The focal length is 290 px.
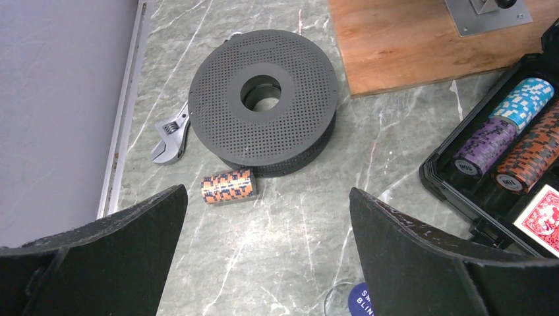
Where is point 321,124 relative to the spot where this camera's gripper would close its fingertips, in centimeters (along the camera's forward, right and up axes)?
(19.8, 5.8, 6.1)

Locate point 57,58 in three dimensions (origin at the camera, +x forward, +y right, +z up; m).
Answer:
(0.404, -0.318, 0.146)

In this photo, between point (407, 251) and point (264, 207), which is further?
point (264, 207)

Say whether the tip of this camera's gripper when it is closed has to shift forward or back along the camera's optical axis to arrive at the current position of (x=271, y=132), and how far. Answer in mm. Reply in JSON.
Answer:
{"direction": "forward", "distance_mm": 204}

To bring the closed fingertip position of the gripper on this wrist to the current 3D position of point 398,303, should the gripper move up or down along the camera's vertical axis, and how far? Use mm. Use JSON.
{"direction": "down", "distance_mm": 28}

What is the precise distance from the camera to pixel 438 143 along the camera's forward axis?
0.385m

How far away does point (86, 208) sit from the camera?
1.460ft

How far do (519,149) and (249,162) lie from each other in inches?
12.62

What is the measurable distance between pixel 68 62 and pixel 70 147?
0.419 feet

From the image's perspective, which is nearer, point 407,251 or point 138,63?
point 407,251

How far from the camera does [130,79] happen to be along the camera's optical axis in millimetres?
519

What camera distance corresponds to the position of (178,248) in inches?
15.56

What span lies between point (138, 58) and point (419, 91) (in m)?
0.489

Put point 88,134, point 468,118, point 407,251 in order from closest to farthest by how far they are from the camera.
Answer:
point 407,251 → point 468,118 → point 88,134

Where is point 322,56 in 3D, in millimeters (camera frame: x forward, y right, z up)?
(374, 57, 137)

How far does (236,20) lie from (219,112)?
0.221 meters

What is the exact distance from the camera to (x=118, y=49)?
53.2 cm

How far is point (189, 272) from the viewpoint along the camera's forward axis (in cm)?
38.4

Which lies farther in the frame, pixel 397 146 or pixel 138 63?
pixel 138 63

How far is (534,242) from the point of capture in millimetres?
310

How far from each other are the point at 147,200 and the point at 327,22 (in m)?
0.449

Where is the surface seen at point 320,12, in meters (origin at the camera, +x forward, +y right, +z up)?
(0.476, 0.071, 0.248)

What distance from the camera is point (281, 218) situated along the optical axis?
1.271 feet

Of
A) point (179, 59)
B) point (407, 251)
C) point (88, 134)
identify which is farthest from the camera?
point (179, 59)

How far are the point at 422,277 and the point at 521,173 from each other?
1.113 ft

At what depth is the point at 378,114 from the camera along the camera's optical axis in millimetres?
410

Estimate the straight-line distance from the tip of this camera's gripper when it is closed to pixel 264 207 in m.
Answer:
0.251
